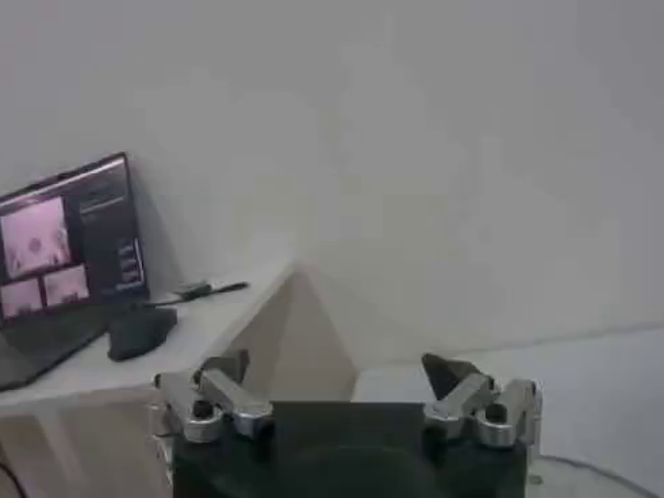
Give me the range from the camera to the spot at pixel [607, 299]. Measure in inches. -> 24.8
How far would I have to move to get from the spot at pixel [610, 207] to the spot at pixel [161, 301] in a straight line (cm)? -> 67.2
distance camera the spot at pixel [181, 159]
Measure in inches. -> 29.1
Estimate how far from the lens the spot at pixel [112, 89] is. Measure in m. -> 0.742
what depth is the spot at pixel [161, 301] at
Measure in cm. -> 71.8
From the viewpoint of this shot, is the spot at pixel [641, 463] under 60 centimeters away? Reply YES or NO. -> YES
